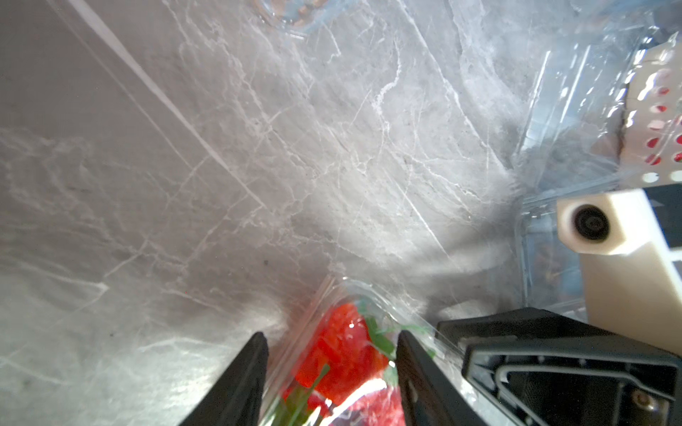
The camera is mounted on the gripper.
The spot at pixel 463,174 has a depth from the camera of 6.5 inches.
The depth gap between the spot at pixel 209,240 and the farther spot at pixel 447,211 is 2.0 inches.
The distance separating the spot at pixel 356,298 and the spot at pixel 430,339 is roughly 2.5 inches.
